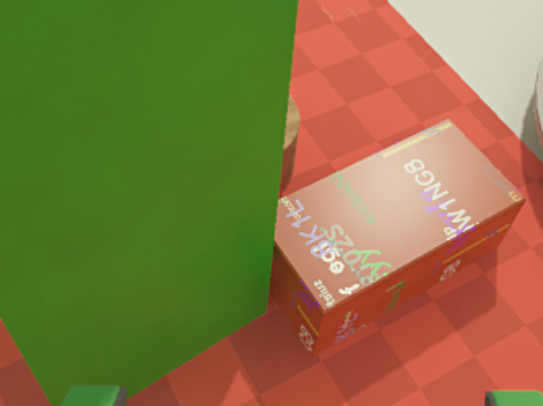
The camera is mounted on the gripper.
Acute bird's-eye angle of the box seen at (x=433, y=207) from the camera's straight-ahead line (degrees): 54
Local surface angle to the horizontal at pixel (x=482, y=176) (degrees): 0
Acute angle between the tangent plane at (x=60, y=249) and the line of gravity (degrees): 0
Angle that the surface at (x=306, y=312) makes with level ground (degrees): 90
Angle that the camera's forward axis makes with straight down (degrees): 35
